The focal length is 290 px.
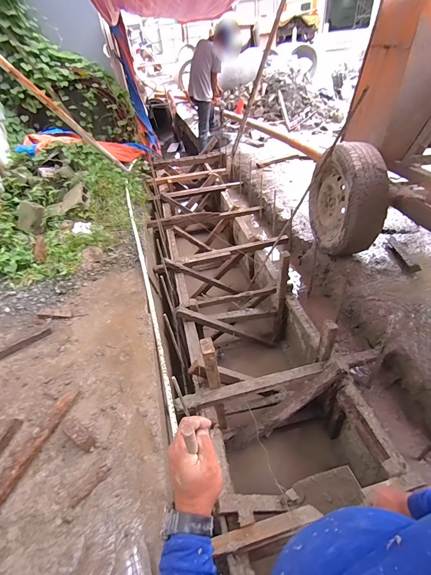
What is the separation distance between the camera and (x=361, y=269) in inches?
60.79

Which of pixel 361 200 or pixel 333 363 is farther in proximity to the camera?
pixel 361 200

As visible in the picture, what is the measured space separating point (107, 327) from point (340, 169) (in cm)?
136.6

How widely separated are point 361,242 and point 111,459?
1.43 meters

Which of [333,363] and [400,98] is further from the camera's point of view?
[400,98]

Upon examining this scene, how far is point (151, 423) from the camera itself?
1.01m

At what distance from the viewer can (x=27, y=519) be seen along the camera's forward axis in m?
0.82

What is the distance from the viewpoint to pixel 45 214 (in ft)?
6.32

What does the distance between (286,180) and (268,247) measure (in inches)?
37.35

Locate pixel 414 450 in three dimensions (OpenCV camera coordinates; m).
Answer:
(0.729, 0.598, 1.067)

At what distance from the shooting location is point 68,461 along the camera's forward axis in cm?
93.7

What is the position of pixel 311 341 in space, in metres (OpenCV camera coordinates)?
(0.456, 0.257, 1.375)

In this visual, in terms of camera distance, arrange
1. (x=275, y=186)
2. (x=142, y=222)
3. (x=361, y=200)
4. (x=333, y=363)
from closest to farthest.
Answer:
(x=333, y=363), (x=361, y=200), (x=142, y=222), (x=275, y=186)

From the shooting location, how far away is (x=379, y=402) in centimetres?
119.9

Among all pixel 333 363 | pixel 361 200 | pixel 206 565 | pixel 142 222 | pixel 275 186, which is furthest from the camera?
pixel 275 186

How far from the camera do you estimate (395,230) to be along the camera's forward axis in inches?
71.75

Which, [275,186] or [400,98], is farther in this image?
[275,186]

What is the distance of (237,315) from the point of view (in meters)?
1.66

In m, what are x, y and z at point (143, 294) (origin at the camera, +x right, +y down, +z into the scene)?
(-0.382, 0.037, 1.548)

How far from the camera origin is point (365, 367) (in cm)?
126.8

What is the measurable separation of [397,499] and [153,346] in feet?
3.22

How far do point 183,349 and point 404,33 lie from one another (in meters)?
1.77

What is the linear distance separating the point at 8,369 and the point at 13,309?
39.7 cm
